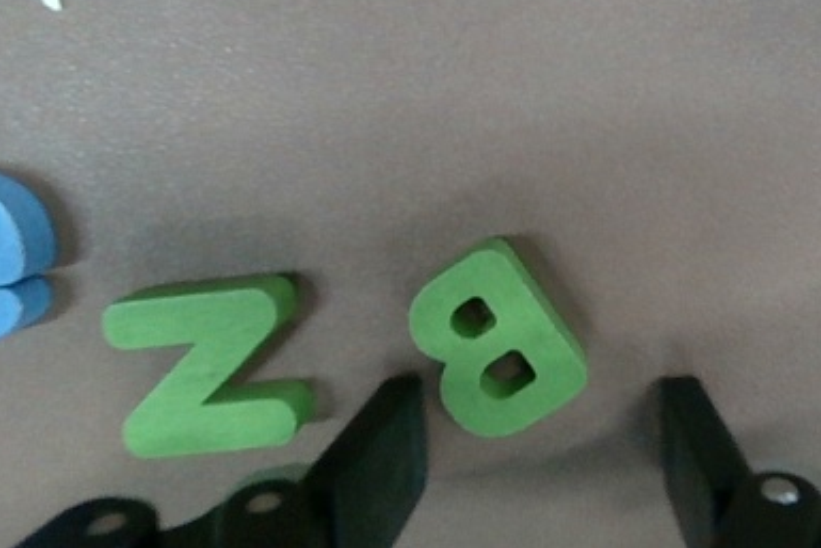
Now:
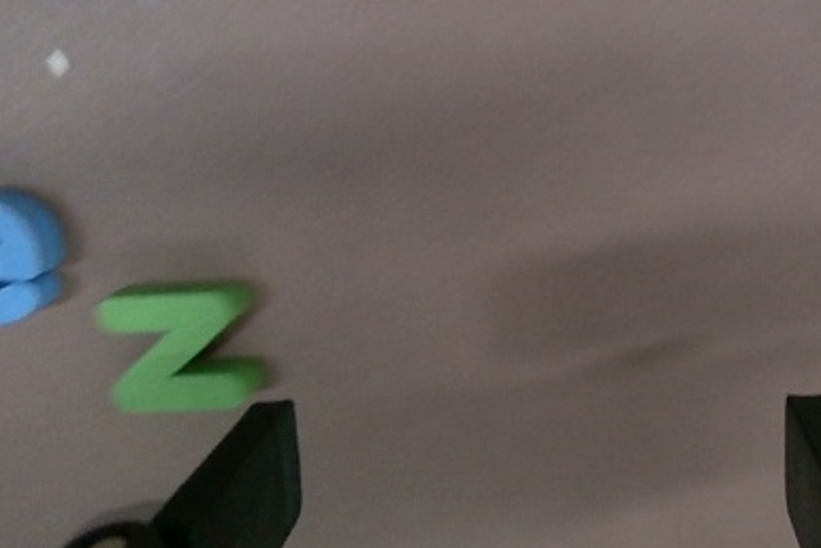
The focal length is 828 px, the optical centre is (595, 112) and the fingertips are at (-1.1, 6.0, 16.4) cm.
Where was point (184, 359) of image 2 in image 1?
[216, 381]
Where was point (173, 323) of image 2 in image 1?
[203, 331]
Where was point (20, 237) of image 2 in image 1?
out of view
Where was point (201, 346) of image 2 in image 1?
[238, 362]
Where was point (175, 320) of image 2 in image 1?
[205, 328]
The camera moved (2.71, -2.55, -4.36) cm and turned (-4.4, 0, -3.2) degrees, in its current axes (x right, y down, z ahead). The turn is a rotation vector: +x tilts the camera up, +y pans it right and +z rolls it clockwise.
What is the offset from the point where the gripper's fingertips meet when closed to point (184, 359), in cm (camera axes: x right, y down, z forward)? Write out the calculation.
Match in image 1: (216, 381)
Lens distortion: small
Corrected for the turn = (216, 381) rotated by (4.4, 0, 3.2) degrees = (211, 291)
Disparity in y = 291 - 359 = -68 px
Pixels from centre = 291 - 112 = 179 px
Depth = (focal length * move down - pixels from centre * move ahead) / disparity = (828 * (-2.55) - 179 * (-4.36)) / (-68) = (-2111.4 - (-780.44)) / (-68) = -1330.96 / (-68) = 19.6 cm
Right of the camera = (x - centre x) * depth / focal length = (184 - 595) * 19.6 / 828 = -9.7 cm
Down from the camera = (y - centre y) * depth / focal length = (359 - 112) * 19.6 / 828 = 5.8 cm
From the fingertips = (right, down, depth) - fingertips = (-9.7, 5.8, 19.6) - (-1.1, 6.0, 16.4) = (-8.6, -0.2, 3.2) cm
Would closing now pinch that exact spot? no
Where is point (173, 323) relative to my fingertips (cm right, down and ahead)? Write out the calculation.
Match in image 1: (203, 331)
Lens distortion: small
Corrected for the turn = (203, 331) rotated by (4.4, 0, 3.2) degrees = (200, 243)
Disparity in y = 243 - 323 = -80 px
Pixels from centre = 243 - 112 = 131 px
Depth = (focal length * move down - pixels from centre * move ahead) / disparity = (828 * (-2.55) - 131 * (-4.36)) / (-80) = (-2111.4 - (-571.16)) / (-80) = -1540.24 / (-80) = 19.3 cm
Right of the camera = (x - centre x) * depth / focal length = (173 - 595) * 19.3 / 828 = -9.8 cm
Down from the camera = (y - centre y) * depth / focal length = (323 - 112) * 19.3 / 828 = 4.9 cm
From the fingertips = (right, down, depth) - fingertips = (-9.8, 4.9, 19.3) - (-1.1, 6.0, 16.4) = (-8.7, -1.1, 2.9) cm
Would closing now pinch that exact spot? no
